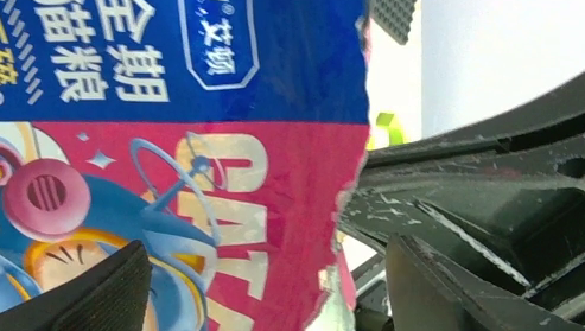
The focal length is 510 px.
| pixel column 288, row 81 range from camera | 0.167 metres. |
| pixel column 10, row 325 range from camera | 0.081 metres. |
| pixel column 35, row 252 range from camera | 0.205 metres. |
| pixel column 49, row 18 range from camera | 0.179 metres. |
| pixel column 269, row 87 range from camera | 0.172 metres. |
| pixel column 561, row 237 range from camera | 0.170 metres. |
